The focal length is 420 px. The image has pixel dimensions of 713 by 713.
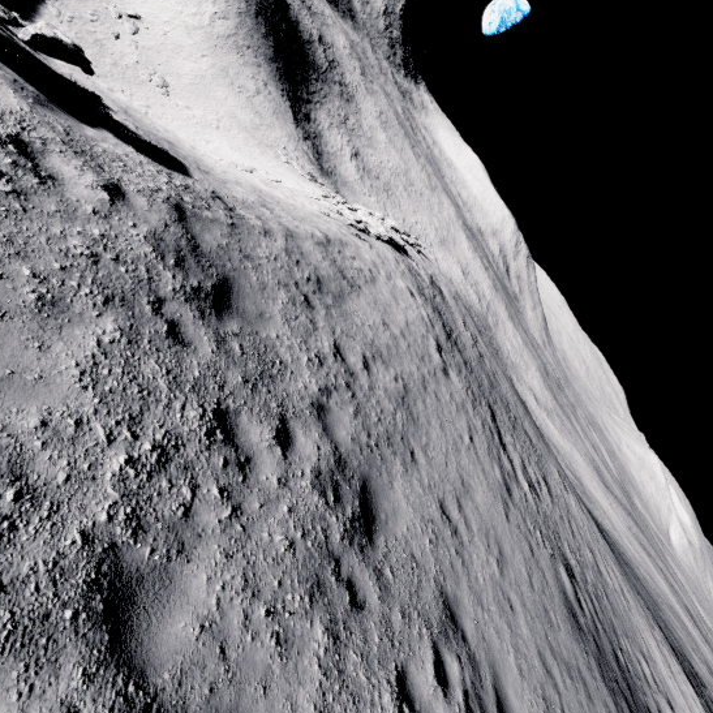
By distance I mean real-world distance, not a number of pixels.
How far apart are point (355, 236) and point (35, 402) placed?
635 inches

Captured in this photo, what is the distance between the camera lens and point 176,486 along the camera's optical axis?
417 cm

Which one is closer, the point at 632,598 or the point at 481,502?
the point at 481,502

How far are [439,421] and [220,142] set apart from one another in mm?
43524

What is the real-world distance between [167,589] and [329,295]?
7782 millimetres

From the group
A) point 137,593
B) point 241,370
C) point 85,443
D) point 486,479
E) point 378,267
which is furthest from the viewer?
point 378,267

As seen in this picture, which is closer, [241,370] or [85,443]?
[85,443]

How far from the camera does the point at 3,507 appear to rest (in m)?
2.99

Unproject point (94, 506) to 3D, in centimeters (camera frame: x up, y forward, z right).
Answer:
(-126, 348, -219)

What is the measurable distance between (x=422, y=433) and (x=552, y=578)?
7259 mm

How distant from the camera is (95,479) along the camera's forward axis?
3600 millimetres

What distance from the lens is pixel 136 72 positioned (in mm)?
46222

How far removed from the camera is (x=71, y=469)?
11.4 ft

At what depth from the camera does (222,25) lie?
58798mm

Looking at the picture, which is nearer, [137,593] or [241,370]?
[137,593]

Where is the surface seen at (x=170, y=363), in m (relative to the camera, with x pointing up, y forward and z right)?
(-0.09, 4.97, -2.21)

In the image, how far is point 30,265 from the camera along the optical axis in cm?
420

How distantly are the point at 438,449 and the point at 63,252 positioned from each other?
887cm

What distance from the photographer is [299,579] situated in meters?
4.80

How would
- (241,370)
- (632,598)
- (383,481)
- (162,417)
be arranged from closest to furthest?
(162,417) → (241,370) → (383,481) → (632,598)

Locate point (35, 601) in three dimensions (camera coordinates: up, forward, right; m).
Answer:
(-1.69, 2.86, -2.21)

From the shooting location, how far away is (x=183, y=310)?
18.5 feet

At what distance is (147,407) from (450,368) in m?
13.5
